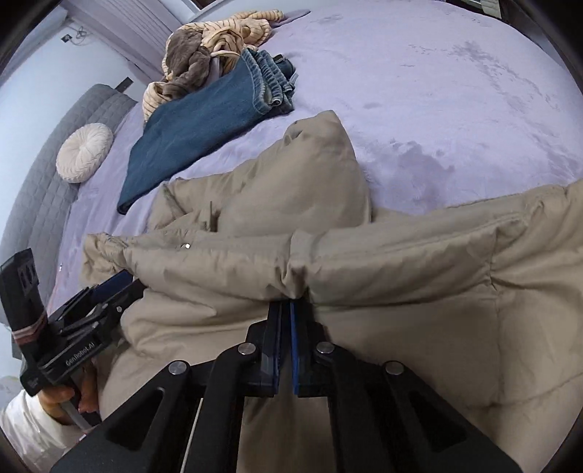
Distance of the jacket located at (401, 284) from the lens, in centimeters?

9.1 centimeters

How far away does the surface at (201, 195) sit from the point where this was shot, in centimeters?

20.7 centimeters

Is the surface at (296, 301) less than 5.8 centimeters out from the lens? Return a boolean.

False

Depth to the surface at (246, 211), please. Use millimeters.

129 millimeters

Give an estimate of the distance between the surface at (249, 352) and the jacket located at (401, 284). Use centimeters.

7.1 centimeters

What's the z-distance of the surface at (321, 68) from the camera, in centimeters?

28.3 centimeters

